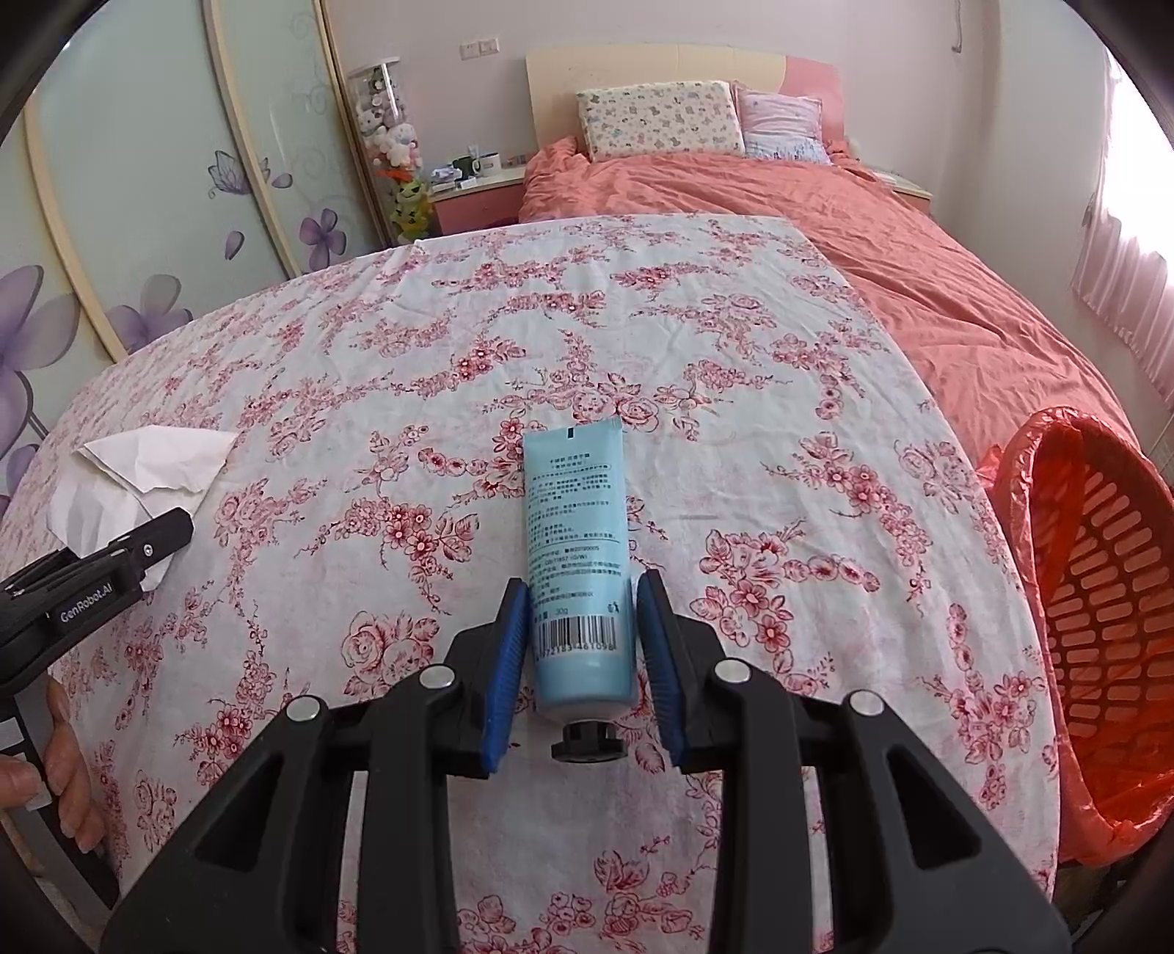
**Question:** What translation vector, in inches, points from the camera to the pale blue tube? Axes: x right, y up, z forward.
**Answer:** (-0.1, -0.3, 5.2)

